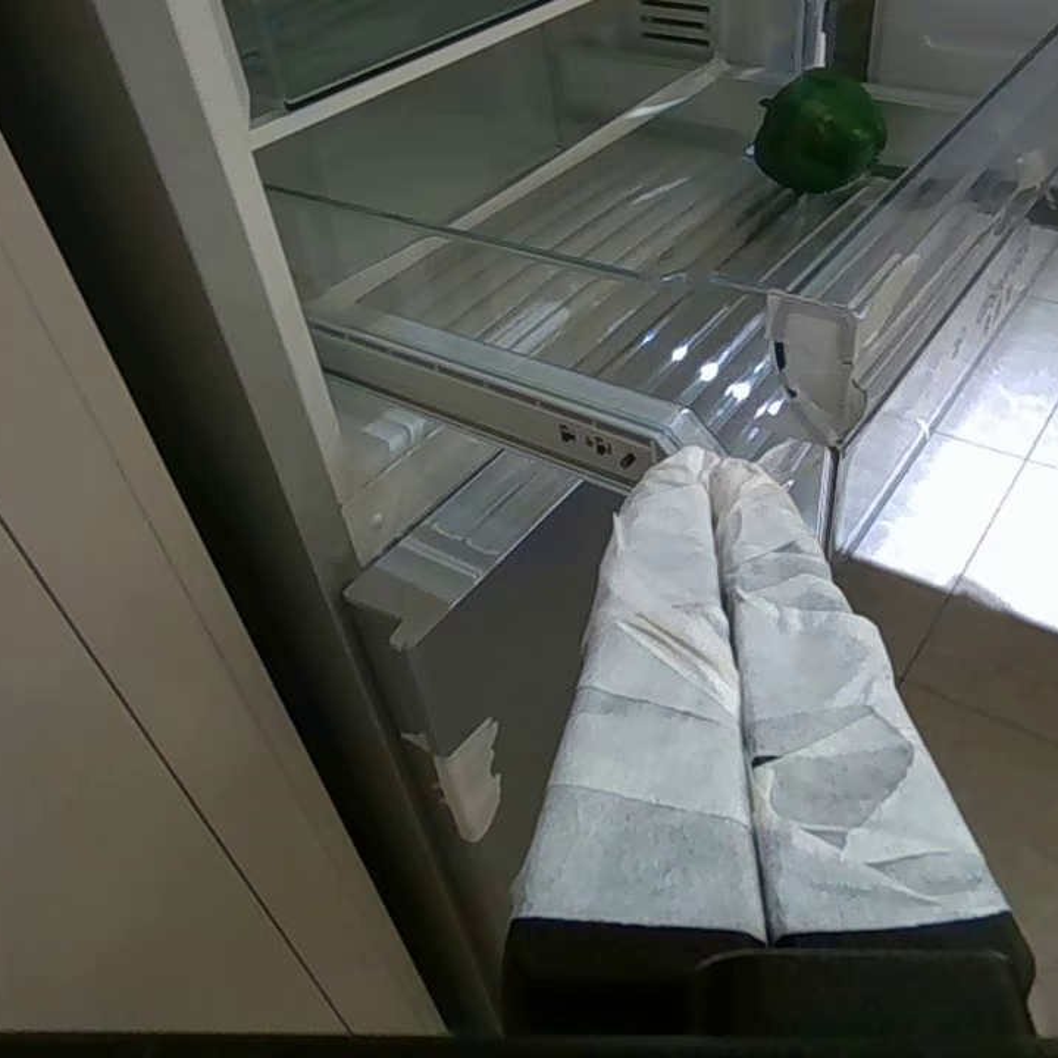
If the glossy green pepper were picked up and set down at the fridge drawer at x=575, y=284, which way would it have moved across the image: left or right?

left

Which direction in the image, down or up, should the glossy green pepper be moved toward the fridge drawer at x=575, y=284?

down

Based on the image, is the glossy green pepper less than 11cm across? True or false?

True.

